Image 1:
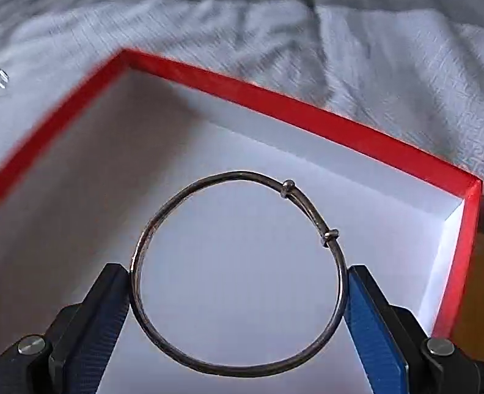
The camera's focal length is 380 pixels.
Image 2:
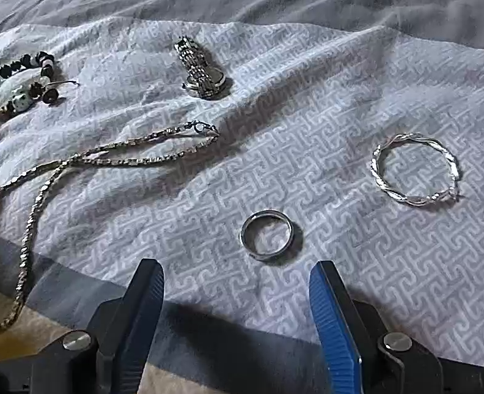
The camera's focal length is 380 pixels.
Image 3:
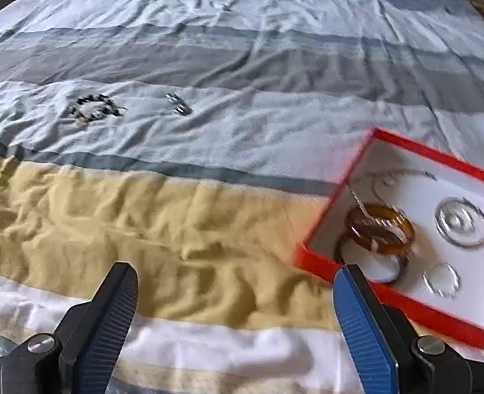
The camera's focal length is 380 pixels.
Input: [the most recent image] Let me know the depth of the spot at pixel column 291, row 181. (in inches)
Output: 16.7
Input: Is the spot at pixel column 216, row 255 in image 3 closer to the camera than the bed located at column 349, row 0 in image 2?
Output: no
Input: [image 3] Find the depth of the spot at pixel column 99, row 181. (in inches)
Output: 16.7
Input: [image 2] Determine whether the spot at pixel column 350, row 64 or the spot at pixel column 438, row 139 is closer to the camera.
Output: spot at pixel column 438, row 139
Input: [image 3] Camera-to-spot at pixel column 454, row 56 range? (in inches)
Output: 26.1
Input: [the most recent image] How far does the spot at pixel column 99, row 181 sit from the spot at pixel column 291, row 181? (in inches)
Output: 8.8
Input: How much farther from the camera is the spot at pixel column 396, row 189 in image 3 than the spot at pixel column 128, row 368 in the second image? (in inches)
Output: 13.1
